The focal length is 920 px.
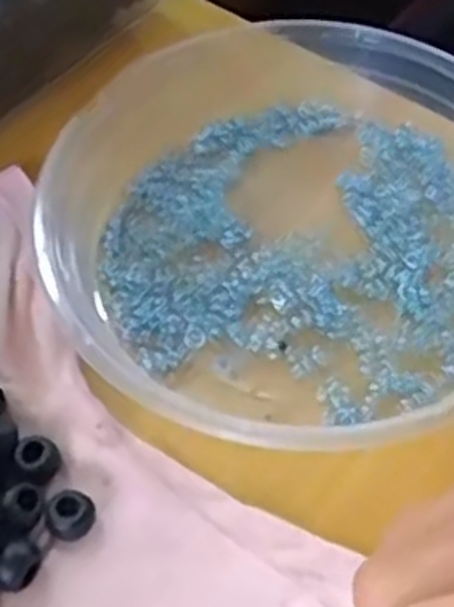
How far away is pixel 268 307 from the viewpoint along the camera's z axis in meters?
0.362

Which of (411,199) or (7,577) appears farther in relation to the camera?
(411,199)

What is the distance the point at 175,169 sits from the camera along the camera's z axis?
404 millimetres

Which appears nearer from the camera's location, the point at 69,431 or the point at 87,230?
the point at 69,431

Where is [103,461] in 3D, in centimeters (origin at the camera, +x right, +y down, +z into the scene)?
(-4.2, 5.3, 33.0)

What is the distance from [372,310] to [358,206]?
54mm

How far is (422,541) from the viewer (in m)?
0.186

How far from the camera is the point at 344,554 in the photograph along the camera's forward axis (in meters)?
0.311

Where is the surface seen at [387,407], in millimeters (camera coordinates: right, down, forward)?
(59, 37, 337)

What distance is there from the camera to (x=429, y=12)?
43.92 inches

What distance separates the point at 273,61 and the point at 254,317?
0.172m

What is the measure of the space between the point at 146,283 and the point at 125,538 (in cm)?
9.9

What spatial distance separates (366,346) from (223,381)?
0.182 ft

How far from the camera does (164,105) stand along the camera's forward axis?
1.357 feet

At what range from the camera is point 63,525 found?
0.316 metres

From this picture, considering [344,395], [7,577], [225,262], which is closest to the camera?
[7,577]

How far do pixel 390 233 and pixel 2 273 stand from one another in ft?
0.514

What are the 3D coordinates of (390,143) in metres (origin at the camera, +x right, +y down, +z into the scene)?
(0.074, -0.072, 0.409)

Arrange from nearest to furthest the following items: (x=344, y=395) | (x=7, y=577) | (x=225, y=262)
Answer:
(x=7, y=577), (x=344, y=395), (x=225, y=262)

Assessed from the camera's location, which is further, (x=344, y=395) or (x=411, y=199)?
(x=411, y=199)

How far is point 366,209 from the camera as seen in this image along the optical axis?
38.9 centimetres

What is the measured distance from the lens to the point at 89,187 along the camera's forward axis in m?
0.382

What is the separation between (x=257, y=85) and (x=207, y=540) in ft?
0.813
